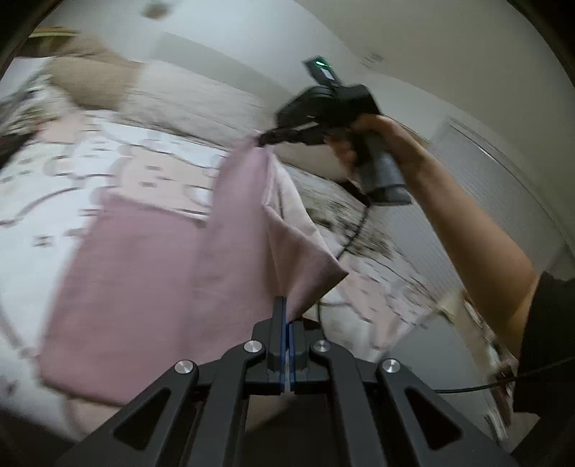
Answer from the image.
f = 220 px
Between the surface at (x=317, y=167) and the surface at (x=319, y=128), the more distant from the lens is the surface at (x=317, y=167).
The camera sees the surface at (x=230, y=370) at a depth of 6.5 centimeters.
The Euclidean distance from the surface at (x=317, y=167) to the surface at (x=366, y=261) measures 73.8 centimeters.
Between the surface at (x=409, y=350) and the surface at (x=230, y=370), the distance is 44.0 centimeters.
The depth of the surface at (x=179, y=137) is 69.1 centimeters.
